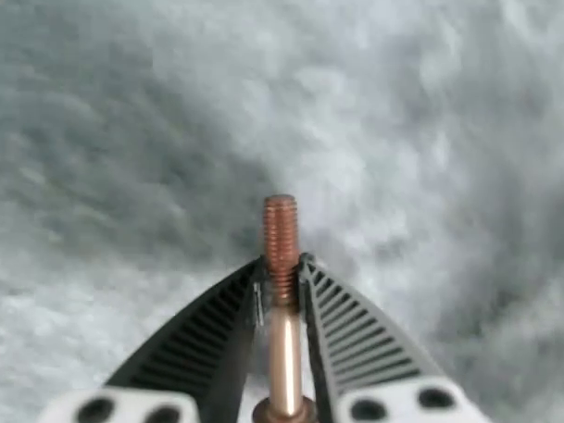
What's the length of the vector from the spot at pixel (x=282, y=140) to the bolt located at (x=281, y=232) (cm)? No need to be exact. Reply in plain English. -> Somewhere around 3 centimetres.
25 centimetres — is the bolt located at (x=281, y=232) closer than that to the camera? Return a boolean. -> true
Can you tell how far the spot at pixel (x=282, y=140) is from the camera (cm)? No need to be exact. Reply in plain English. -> Roughly 13 centimetres from the viewpoint.
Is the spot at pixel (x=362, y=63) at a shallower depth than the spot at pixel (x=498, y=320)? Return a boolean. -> true
